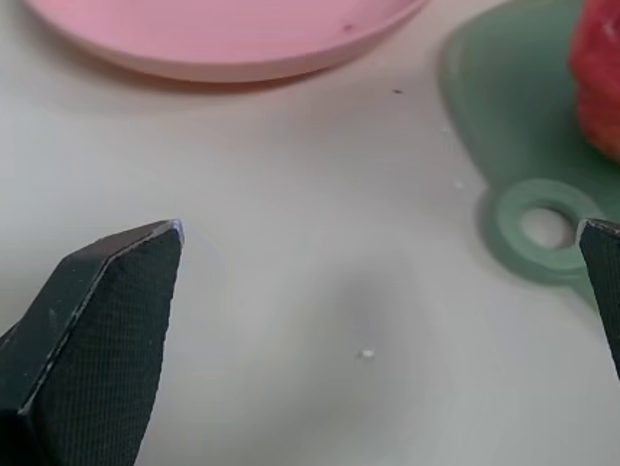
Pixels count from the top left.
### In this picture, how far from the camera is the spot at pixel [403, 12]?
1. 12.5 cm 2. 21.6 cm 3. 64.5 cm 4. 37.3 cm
2

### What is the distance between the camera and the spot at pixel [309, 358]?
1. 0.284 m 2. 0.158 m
2

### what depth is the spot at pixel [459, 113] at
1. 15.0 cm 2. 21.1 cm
2

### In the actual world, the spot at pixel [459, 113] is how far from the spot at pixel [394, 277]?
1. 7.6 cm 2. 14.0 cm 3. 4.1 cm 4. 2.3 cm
1

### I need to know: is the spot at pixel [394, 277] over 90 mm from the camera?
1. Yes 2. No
1

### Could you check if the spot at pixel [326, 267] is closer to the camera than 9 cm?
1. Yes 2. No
2

